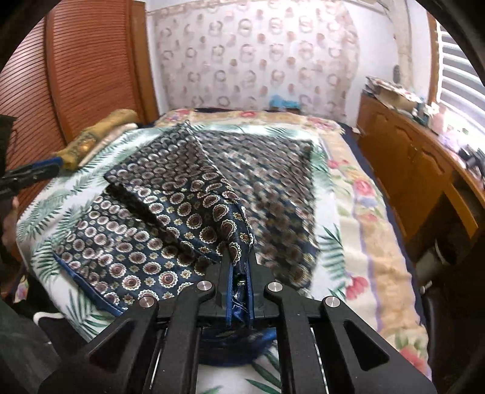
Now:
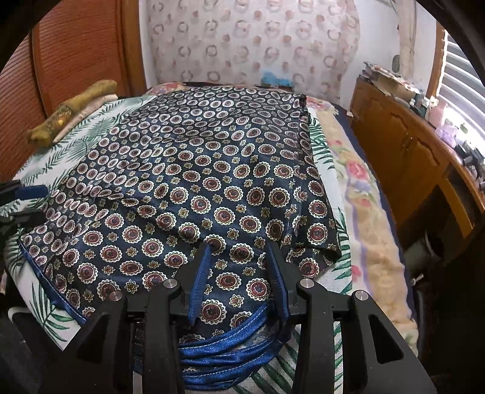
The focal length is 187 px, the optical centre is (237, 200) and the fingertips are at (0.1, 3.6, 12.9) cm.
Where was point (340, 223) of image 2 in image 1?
[336, 237]
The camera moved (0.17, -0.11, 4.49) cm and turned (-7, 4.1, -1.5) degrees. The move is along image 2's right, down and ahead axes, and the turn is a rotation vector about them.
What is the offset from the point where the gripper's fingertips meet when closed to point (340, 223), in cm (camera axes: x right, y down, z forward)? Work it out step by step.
In image 1: (336, 237)
Lens distortion: noticeable, but triangulation still works here
Corrected for the turn = (336, 237) rotated by (7, -4.1, 1.5) degrees = (317, 215)
Shift in x = 317 - 340 = -23 px
Pixels from centre = 317 - 237 = 80 px
Depth = (focal length × move right - pixels from centre × move ahead) / shift = (187 × 0.17 - 80 × 4.49) / (-23) = (31.79 - 359.2) / (-23) = -327.41 / (-23) = 14.2 cm
Right of the camera ≈ 8.8 cm
Down from the camera ≈ 1.9 cm
From the fingertips = (right, down, depth) - fingertips = (8.8, 1.9, 14.2) - (0.1, 3.6, 12.9) = (8.7, -1.7, 1.3) cm
Between the fingers? no
